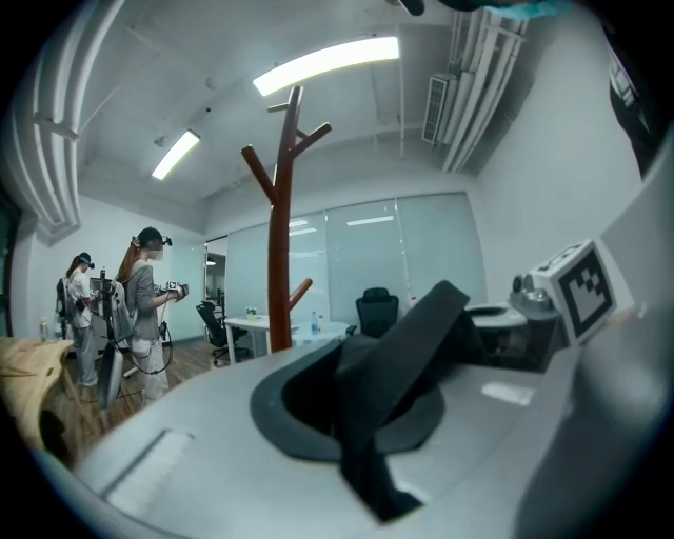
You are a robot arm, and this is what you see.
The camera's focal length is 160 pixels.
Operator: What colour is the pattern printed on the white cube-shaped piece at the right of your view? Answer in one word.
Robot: Black
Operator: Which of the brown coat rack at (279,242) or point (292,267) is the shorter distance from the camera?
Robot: The brown coat rack at (279,242)
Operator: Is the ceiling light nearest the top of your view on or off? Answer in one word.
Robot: On
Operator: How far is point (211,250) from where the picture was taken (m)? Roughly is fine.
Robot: 3.3 m
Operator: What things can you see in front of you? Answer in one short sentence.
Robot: I can see a brown wooden stand with pegs, two people wearing caps, office chairs, white tables, glass panels, ceiling lights and a black strap.
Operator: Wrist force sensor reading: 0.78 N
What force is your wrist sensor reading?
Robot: 0.78 N
